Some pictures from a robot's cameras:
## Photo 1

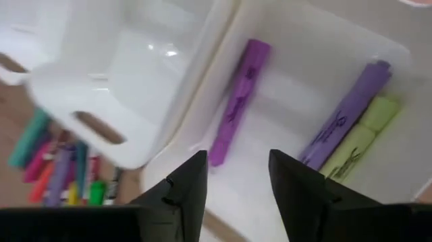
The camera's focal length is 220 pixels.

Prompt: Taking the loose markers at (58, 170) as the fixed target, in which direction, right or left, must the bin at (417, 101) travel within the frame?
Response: left

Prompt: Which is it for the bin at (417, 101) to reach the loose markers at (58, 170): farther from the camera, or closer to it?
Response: farther

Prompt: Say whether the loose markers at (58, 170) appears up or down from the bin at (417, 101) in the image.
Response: down

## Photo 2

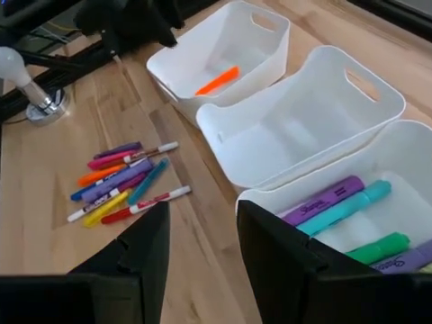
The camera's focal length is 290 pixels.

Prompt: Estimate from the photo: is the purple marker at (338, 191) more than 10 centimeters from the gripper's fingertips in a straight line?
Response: yes

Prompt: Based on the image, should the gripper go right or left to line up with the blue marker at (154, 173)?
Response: left

